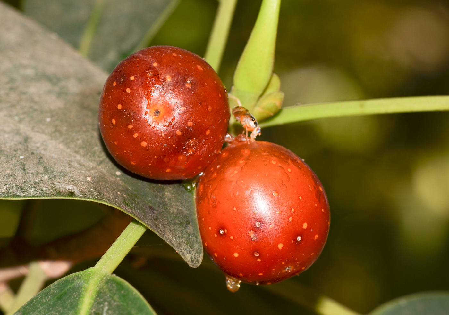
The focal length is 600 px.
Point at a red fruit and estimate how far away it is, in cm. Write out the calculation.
Pixel: (261, 212)
Edge pixels: (236, 141), (283, 278)
Span in pixels = √((283 − 236)² + (278 − 141)²) = 145 px
Physical span ≈ 1.6 cm
Depth = focal length × physical span / span in pixels = 600 × 1.6 / 145 = 6.6 cm
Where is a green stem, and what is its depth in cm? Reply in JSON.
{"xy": [121, 247], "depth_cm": 6.8}
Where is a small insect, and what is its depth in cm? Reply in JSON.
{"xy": [247, 120], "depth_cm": 7.4}
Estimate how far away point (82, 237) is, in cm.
9.0
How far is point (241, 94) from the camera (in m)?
0.079
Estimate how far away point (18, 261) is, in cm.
9.2
